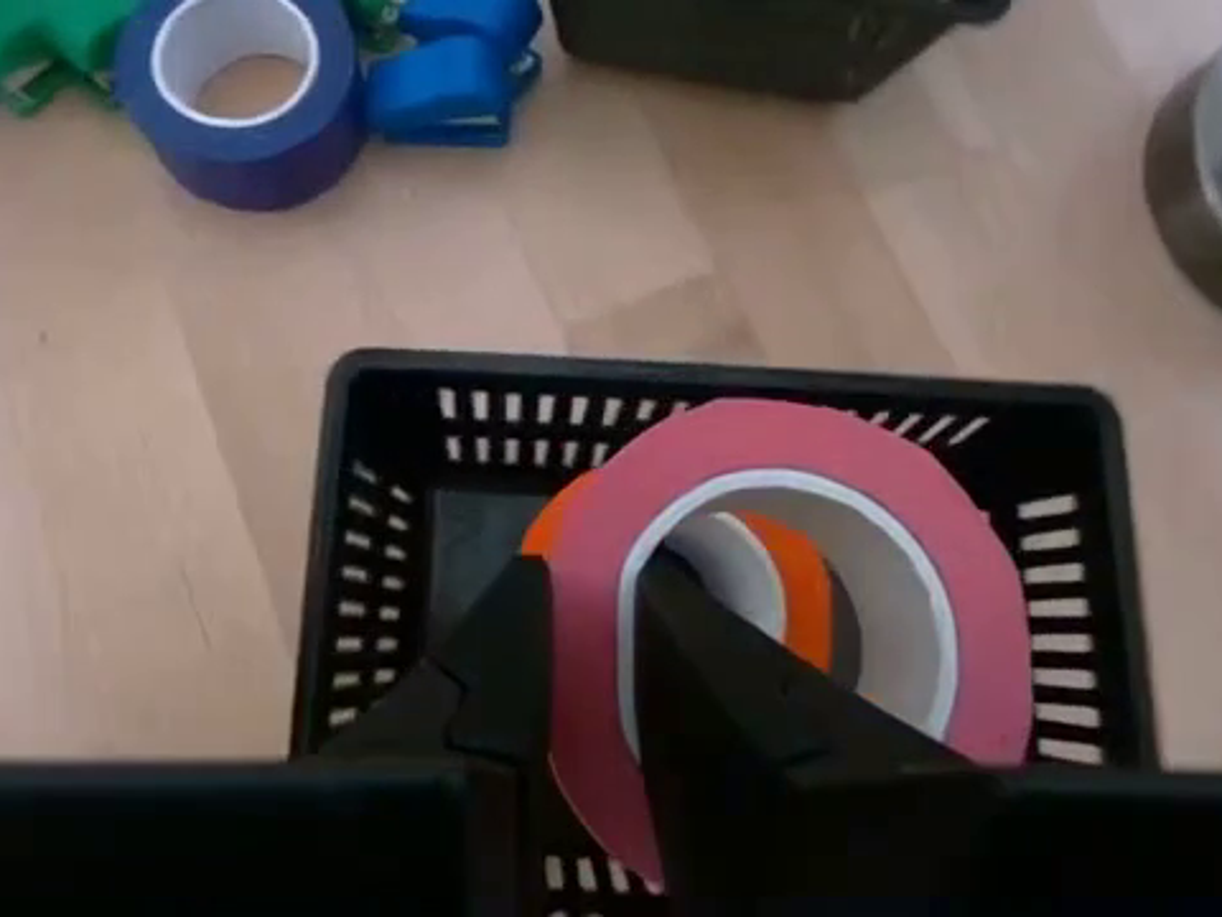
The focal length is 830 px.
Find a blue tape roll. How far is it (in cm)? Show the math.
Pixel: (258, 164)
Edges: (126, 105), (360, 105)
Span in the image = 360 - 126 = 234 px
Actual span ≈ 5.8 cm
Distance = focal length * actual span / span in the image = 830 * 5.8 / 234 = 20.6 cm
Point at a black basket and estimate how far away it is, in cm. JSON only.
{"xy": [462, 431], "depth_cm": 18.4}
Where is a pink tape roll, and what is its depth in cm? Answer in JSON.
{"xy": [795, 462], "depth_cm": 11.0}
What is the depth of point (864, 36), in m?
0.198
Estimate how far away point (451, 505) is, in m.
0.207
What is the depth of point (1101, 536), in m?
0.156
